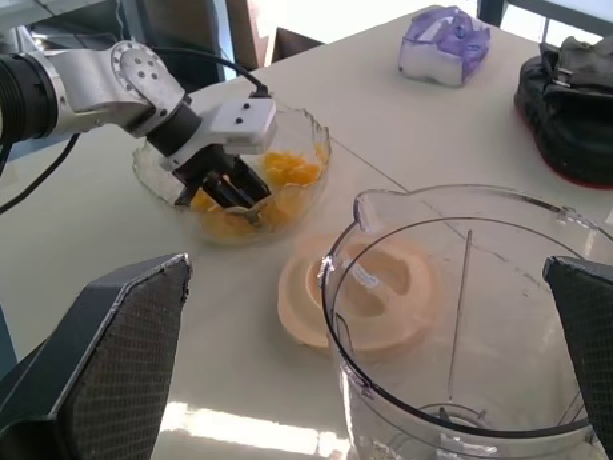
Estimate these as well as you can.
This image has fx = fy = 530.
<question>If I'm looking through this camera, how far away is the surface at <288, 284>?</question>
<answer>I'd say 0.415 metres.</answer>
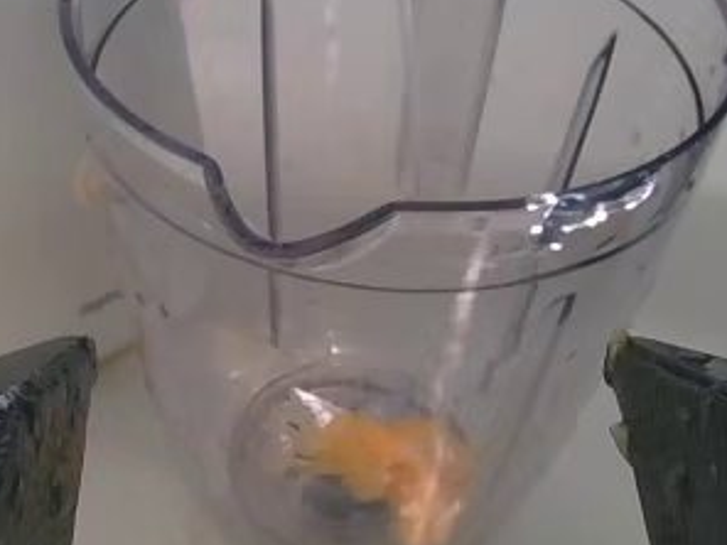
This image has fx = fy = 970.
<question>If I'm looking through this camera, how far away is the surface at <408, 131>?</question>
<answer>I'd say 0.274 metres.</answer>
